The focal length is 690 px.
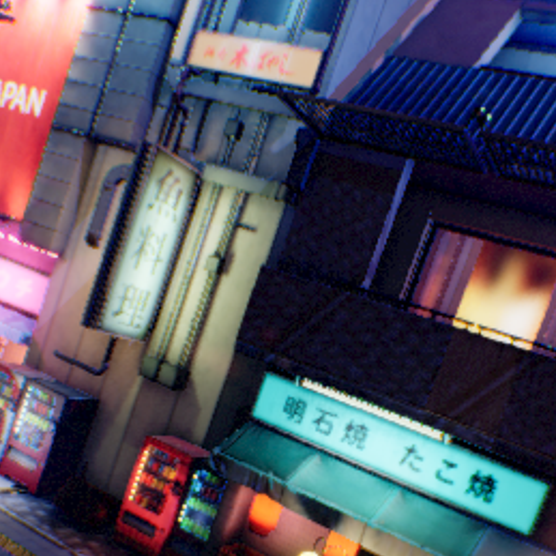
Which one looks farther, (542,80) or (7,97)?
(7,97)

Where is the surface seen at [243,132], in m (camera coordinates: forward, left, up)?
(13.97, 0.60, 2.61)

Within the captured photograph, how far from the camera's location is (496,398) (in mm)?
7685

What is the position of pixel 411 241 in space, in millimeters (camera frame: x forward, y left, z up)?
(10095, -1938, 457)

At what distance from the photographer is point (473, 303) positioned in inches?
389

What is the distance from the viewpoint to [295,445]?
9.79 meters

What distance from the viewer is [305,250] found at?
9488 mm

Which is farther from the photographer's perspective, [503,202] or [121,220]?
[121,220]

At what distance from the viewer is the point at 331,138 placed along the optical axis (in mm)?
9583

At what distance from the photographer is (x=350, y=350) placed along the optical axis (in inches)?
342

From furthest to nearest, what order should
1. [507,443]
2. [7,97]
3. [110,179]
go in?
[7,97] > [110,179] > [507,443]

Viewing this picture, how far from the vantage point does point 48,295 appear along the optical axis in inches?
609

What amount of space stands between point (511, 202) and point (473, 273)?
3.87 ft

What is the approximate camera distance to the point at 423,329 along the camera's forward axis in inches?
327

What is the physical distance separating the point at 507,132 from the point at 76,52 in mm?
10245

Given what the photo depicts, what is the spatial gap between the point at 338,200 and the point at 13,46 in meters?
10.9

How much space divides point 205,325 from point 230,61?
16.2 ft

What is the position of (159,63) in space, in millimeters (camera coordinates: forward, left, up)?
(14873, 2248, 4008)

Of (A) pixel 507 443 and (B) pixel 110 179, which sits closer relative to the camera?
(A) pixel 507 443

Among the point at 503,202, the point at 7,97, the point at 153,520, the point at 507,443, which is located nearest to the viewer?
the point at 507,443

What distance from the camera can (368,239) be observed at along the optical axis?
9092mm

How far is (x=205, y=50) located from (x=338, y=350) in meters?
7.91

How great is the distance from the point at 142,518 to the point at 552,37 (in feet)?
34.6
